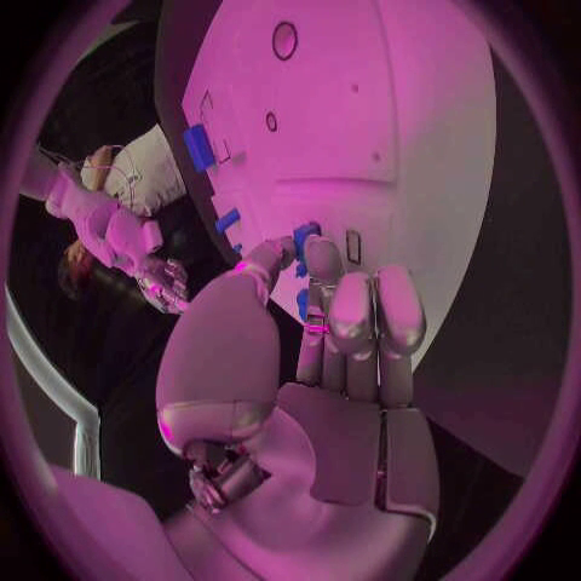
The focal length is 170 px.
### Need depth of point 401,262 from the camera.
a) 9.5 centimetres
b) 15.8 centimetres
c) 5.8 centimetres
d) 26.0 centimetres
a

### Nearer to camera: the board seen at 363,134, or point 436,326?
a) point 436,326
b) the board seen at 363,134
b

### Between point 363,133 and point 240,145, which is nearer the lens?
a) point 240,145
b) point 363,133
b

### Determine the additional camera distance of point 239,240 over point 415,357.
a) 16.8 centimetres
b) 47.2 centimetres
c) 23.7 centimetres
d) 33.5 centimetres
a

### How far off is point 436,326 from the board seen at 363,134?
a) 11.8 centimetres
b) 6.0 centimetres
a

